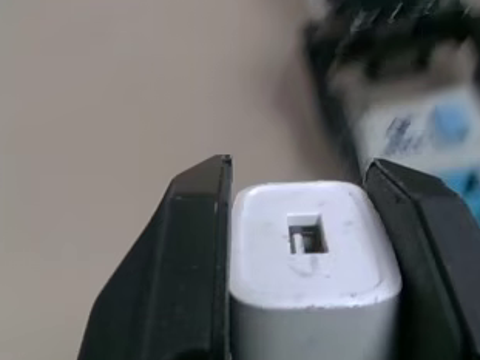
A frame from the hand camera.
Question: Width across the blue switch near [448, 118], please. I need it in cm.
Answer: 1.6 cm

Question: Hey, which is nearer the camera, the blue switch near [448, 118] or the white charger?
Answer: the white charger

